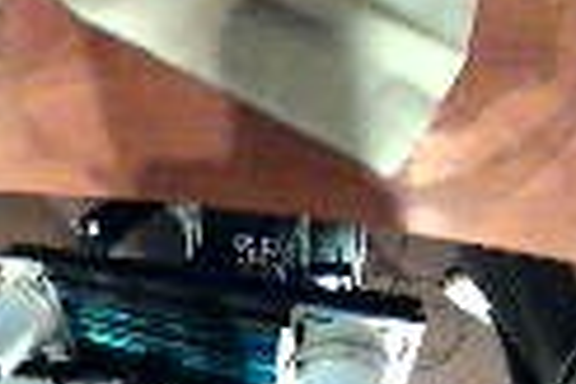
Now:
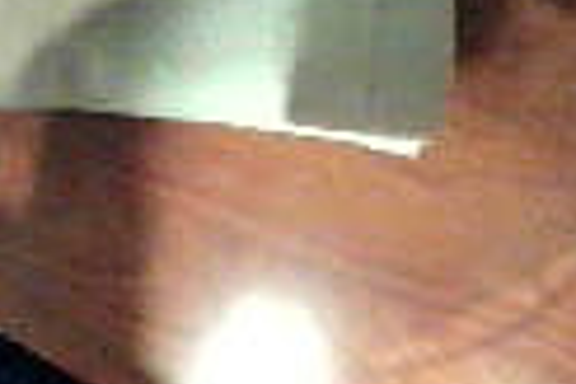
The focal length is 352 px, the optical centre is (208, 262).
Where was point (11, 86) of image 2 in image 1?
out of view
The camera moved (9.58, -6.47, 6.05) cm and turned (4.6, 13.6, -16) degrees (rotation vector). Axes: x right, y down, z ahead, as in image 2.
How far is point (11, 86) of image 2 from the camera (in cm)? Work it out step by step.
Match in image 1: out of view, so can't triangulate
Depth by eye: about 11.7 cm
